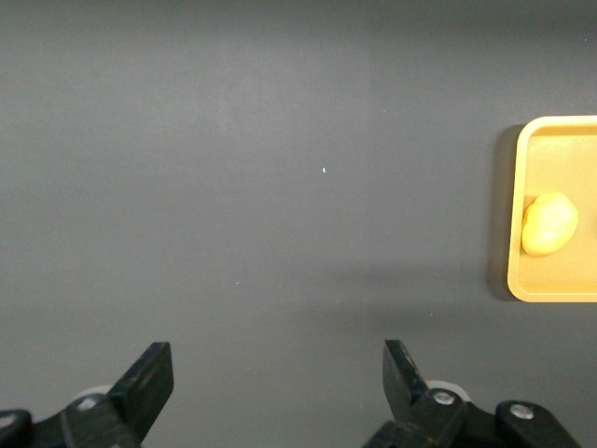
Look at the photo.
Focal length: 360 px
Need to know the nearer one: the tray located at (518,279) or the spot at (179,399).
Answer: The tray located at (518,279).
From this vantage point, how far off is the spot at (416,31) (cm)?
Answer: Approx. 50.4 centimetres.
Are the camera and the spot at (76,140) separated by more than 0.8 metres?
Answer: No.
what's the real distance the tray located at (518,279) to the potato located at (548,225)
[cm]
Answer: Approx. 8.8 centimetres.
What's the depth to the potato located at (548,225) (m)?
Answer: Approx. 0.479 metres.
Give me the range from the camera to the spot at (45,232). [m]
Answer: Approx. 0.569 metres.
